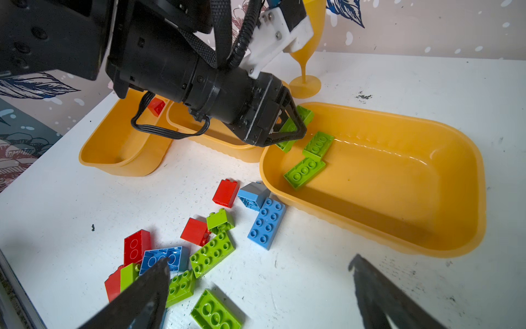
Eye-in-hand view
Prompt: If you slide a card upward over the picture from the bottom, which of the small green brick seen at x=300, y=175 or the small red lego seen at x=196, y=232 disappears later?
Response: the small green brick

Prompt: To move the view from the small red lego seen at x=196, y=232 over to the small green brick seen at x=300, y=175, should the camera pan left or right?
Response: right

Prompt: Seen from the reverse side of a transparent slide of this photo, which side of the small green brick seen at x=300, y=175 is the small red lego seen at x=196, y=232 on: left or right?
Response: right

